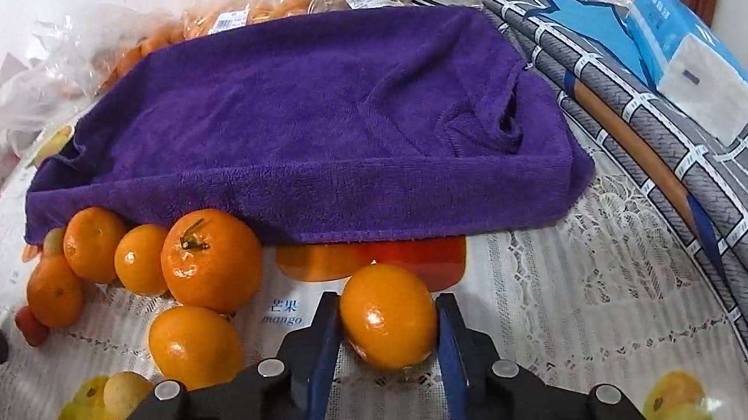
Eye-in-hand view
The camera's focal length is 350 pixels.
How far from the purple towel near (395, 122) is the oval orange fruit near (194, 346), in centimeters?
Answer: Around 15.3 cm
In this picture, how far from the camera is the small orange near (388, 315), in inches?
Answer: Around 4.0 in
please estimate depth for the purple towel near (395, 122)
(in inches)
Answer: Around 7.6 in
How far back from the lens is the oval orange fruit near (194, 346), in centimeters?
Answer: Around 9.6 cm
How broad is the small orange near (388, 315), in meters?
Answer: Around 0.029 m
